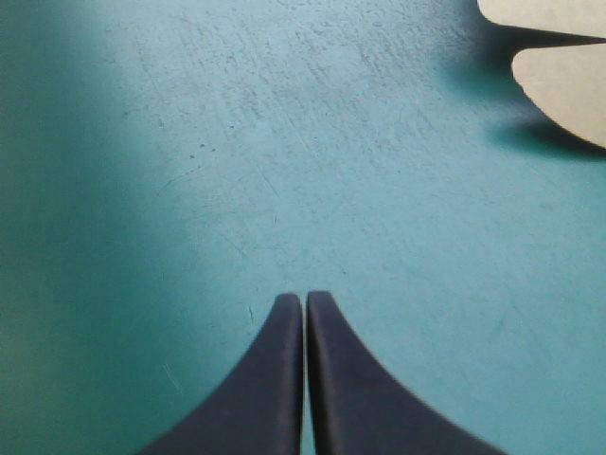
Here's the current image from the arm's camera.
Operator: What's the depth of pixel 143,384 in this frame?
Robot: ~26 cm
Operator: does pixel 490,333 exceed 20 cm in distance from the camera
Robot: yes
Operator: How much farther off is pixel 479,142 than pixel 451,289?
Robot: ~7 cm
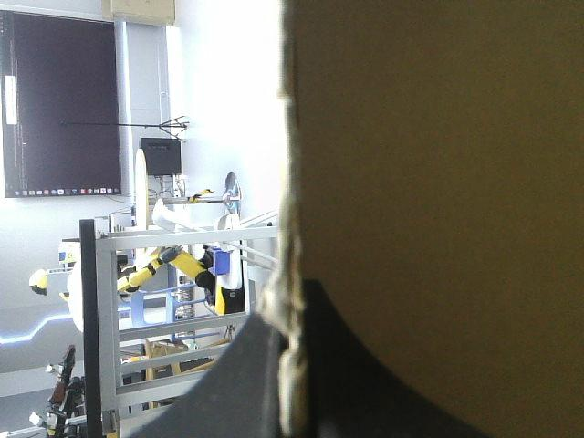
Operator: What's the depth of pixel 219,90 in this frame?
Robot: ~402 cm
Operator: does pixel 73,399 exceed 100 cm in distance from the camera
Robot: yes
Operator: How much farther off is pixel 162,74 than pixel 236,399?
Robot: ~522 cm
